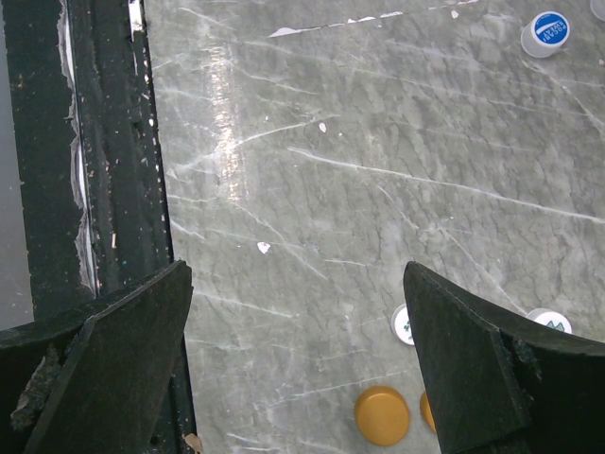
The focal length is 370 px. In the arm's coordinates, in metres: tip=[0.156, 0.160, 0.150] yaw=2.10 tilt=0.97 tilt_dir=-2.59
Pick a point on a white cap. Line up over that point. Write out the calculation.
White cap: at (400, 321)
Spot straight below the gripper: (311, 266)
Gap right in the image ≈ 0.065 m
Gap up in the image ≈ -0.041 m
Image right, in the arm's axes = (cos(yaw), sin(yaw)) = (cos(2.10), sin(2.10)) = (-0.505, 0.863)
Image up, in the arm's axes = (-sin(yaw), cos(yaw)) = (-0.863, -0.505)
Move = gap right * image right + gap up * image up = 0.065 * (-0.505, 0.863) + (-0.041) * (-0.863, -0.505) = (0.003, 0.077) m
Goal = tip + move = (0.156, 0.160) + (0.003, 0.077) = (0.159, 0.237) m
Length of the move = sqrt(0.003^2 + 0.077^2) = 0.077 m
Already lined up (within 0.02 m)? 0.077 >= 0.02, so no
